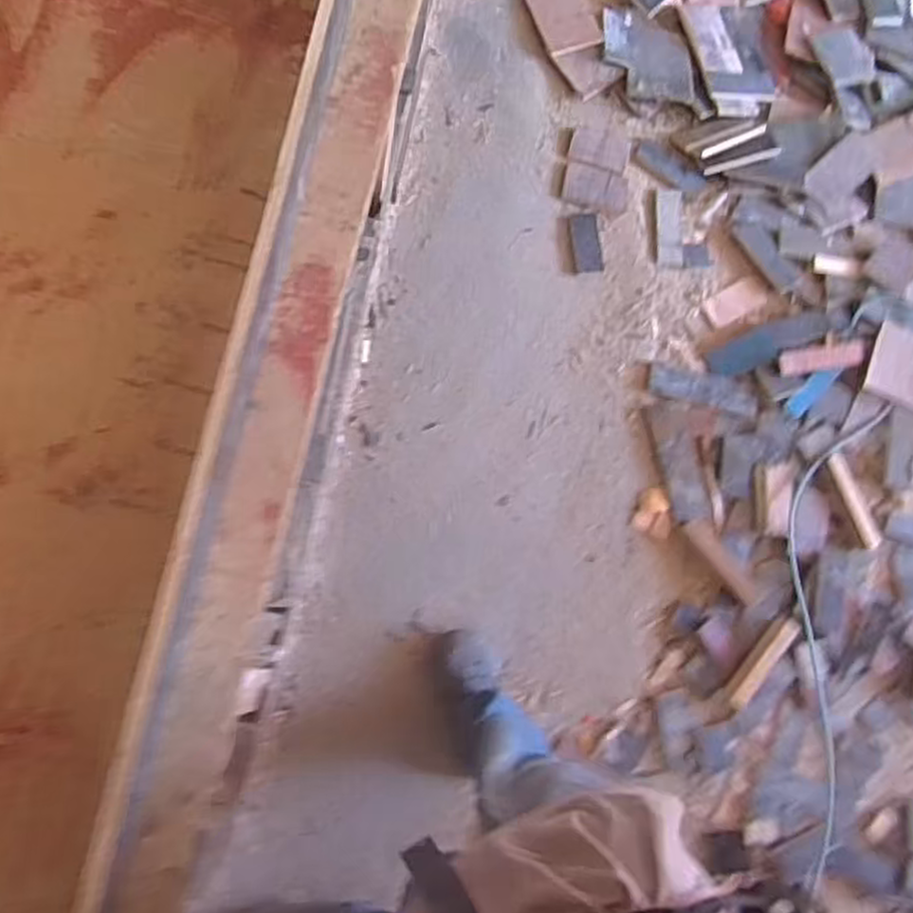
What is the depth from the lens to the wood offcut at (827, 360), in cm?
170.6
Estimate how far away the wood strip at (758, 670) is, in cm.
155.9
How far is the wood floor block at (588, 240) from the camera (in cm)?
169.4
